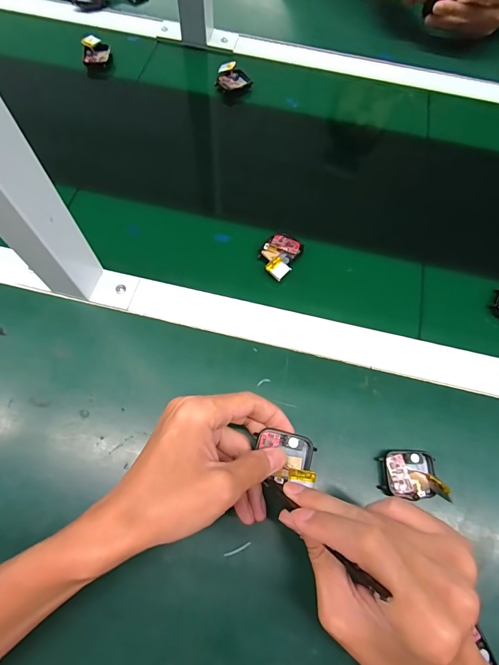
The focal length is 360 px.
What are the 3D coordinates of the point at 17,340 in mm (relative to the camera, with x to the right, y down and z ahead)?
(-221, 8, 341)

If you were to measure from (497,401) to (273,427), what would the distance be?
22.8 centimetres

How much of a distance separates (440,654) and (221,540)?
16.7 cm

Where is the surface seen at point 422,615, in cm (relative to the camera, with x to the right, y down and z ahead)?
(8.1, 13.2, 16.8)

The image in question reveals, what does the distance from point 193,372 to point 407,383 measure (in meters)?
0.205

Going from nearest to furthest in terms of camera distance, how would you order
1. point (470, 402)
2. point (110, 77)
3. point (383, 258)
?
point (470, 402) → point (383, 258) → point (110, 77)

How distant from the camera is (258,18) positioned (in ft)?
2.365

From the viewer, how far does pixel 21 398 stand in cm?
32.2

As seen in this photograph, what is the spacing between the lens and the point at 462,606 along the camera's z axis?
0.177 meters

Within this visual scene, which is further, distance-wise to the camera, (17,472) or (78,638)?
(17,472)

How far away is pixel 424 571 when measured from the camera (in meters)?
0.184

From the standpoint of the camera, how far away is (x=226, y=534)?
11.46 inches

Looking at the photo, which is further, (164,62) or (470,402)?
(164,62)

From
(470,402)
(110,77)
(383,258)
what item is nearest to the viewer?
(470,402)

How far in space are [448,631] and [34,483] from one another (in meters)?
0.298

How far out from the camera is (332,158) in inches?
41.67

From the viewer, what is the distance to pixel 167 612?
0.875ft

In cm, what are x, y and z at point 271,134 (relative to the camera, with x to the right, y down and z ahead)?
(5.3, -47.5, 86.1)

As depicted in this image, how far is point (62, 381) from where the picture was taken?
32.7cm

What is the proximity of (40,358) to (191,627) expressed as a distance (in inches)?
10.05

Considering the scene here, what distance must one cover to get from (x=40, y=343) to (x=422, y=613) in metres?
0.349

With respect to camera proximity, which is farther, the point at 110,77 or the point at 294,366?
the point at 110,77

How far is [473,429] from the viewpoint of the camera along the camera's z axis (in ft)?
1.085
